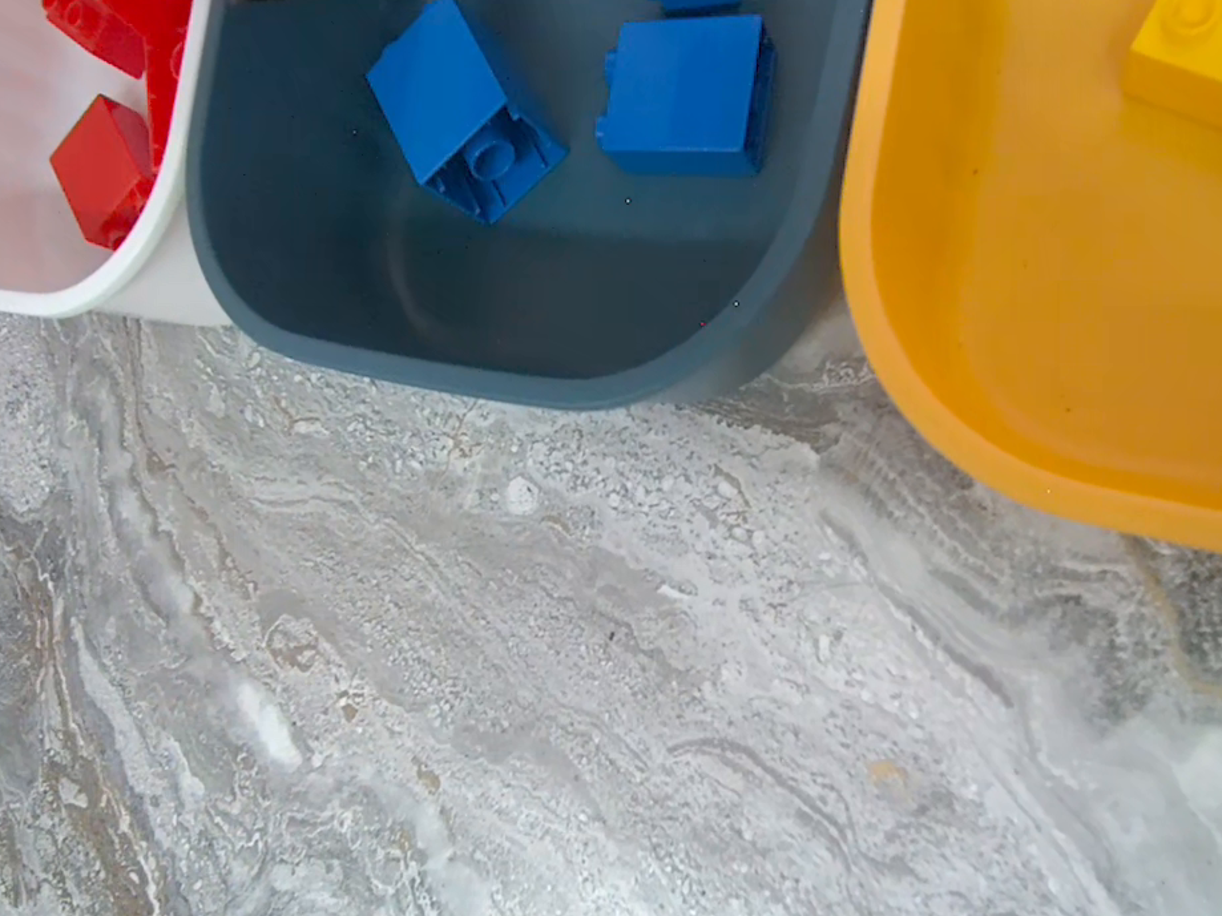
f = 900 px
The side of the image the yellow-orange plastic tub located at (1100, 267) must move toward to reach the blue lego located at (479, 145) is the left.
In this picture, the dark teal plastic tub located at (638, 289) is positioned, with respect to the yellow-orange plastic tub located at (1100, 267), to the left.
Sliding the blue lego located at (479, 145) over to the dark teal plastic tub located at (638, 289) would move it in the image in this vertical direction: down.
